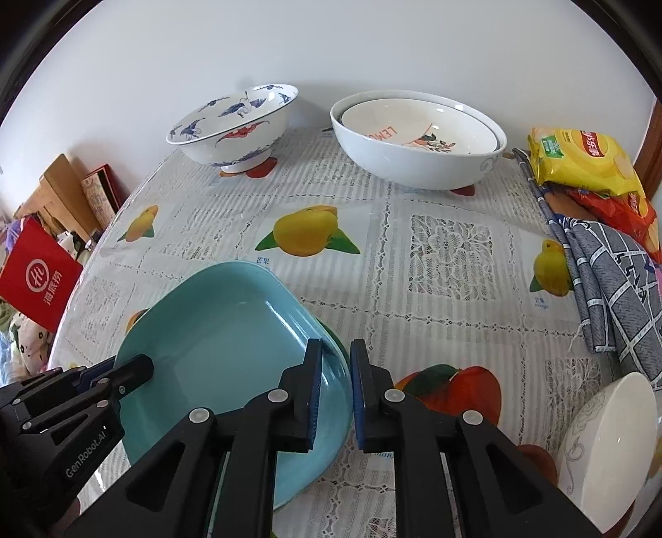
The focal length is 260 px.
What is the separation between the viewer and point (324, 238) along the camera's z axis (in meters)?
0.215

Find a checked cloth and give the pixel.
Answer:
[612,277]

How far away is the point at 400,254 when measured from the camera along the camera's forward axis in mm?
205

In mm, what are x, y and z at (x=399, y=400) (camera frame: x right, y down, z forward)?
(20, 37, 72)

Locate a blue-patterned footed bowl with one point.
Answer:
(233, 126)

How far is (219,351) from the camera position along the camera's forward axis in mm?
156

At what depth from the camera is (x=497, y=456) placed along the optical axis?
0.154ft

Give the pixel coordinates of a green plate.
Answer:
(334, 348)

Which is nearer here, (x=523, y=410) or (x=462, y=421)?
(x=462, y=421)

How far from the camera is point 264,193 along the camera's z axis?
264mm

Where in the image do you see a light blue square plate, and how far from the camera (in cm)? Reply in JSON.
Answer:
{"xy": [231, 356], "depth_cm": 15.5}

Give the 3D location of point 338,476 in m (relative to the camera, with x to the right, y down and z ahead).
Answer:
(0.001, 0.119, 0.124)

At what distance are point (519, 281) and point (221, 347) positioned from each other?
24.4 cm

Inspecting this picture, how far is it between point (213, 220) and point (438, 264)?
229mm

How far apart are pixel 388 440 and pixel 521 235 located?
239mm

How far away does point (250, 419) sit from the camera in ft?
0.206

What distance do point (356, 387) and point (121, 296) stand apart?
0.274 m

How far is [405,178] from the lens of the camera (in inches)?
8.41

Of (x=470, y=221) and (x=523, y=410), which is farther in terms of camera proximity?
(x=470, y=221)

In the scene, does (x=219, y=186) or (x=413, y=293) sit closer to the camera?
(x=413, y=293)

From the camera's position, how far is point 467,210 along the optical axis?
224 mm

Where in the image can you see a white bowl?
(608,451)
